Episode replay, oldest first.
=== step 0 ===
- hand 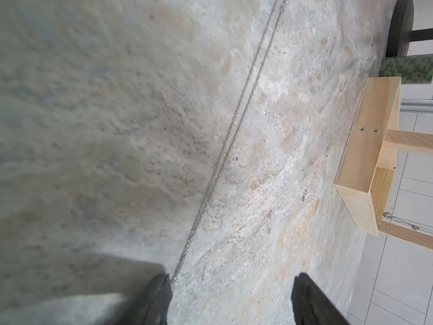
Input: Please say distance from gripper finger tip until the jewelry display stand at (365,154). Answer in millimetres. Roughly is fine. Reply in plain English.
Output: Distance from the claw tips to the jewelry display stand at (365,154) is estimated at 245 millimetres.
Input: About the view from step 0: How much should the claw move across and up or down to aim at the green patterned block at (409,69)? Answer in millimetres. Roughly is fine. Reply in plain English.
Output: The lateral and vertical move bringing the gripper in line with the green patterned block at (409,69) is 268 millimetres to the right and 49 millimetres up.
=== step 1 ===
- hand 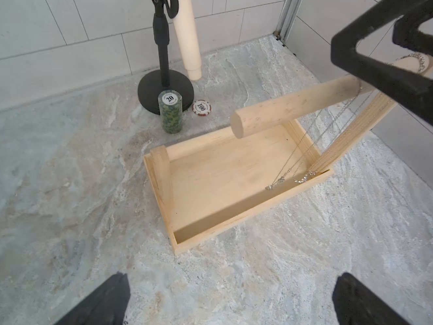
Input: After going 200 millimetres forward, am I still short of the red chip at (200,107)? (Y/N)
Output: Y
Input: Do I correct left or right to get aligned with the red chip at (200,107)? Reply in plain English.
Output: The side of the gripper that the red chip at (200,107) is on is the left.
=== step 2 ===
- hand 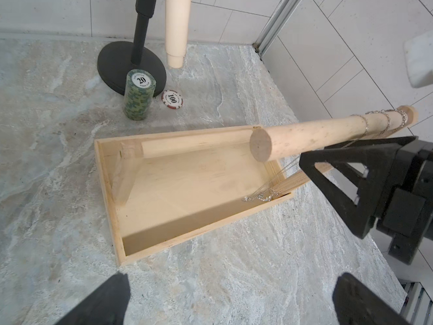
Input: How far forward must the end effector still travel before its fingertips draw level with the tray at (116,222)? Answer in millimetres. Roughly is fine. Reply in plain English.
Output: In the gripper's forward direction, the gap from the tips to the tray at (116,222) measures 137 millimetres.
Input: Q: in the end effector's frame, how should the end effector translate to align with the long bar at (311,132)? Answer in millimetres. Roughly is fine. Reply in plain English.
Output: Aligning the claw with the long bar at (311,132) in the end effector's frame takes 59 millimetres to the right and 29 millimetres up.
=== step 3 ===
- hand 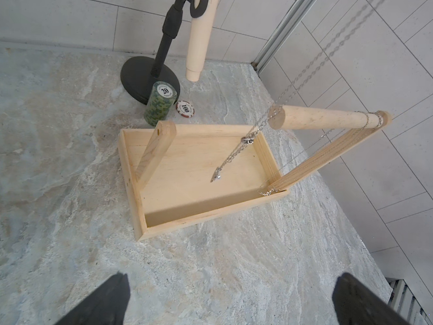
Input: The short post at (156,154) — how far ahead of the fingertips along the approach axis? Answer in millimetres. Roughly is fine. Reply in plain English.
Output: The short post at (156,154) lies ahead of the gripper tips, along the gripper axis, by 161 millimetres.
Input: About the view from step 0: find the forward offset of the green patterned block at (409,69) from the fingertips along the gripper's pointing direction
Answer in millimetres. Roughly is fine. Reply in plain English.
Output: Projected onto the approach axis, the distance from the fingertips to the green patterned block at (409,69) comes to 285 millimetres.
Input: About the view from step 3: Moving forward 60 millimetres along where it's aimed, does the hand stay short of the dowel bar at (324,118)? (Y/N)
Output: Y
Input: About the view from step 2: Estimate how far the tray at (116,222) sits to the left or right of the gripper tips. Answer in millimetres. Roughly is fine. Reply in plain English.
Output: The lateral offset of the tray at (116,222) from the gripper fingertips is 135 millimetres to the left.
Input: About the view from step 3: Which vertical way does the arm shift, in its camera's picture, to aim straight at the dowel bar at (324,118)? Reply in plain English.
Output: As shown by the wrist cam, the gripper reaches the dowel bar at (324,118) in aim by moving up.
